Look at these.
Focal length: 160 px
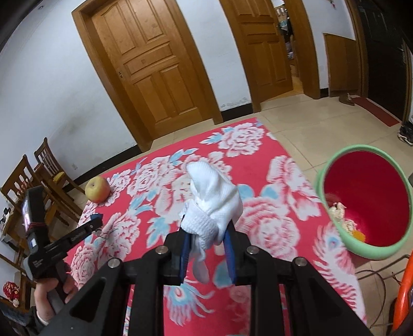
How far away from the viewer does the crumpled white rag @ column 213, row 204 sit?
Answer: Approximately 10.4cm.
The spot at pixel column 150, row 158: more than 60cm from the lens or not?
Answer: Nope.
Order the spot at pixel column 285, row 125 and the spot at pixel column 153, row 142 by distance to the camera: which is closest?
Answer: The spot at pixel column 285, row 125.
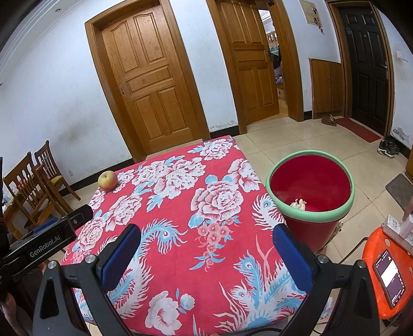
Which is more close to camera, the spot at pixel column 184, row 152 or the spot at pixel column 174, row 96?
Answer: The spot at pixel column 184, row 152.
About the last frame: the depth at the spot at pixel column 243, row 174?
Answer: Approximately 38.5cm.
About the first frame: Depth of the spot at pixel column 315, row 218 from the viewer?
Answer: Approximately 17.2cm.
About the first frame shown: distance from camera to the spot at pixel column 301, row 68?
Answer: Approximately 155.3cm.
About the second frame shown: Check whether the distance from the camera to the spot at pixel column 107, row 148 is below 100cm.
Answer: Nope.
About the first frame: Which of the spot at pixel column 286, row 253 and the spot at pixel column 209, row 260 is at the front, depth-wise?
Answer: The spot at pixel column 286, row 253.
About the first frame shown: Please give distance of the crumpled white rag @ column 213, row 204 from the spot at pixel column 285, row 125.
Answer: Approximately 146.2cm.
